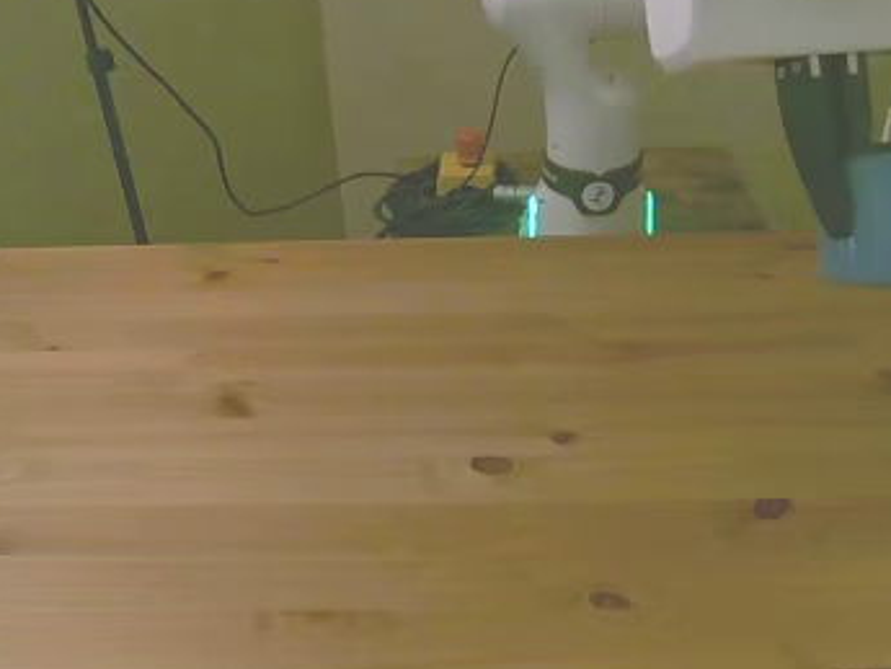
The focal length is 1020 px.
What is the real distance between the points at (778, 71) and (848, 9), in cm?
4.9
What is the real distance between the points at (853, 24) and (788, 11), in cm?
4.4
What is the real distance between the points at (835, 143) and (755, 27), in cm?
8.2
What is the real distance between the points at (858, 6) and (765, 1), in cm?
6.3
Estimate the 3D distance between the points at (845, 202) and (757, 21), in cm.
11.2
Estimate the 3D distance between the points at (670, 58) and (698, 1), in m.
0.034
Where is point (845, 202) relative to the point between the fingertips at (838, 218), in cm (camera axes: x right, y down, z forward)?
0.0, -0.7, -1.2
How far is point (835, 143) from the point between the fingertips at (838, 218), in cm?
4.3
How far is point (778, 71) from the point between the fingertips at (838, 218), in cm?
8.9
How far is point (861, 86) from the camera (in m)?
0.568
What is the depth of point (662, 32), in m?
0.534
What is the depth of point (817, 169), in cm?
56.5
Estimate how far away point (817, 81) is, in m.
0.556
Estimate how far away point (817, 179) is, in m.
0.567
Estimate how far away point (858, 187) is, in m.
0.565
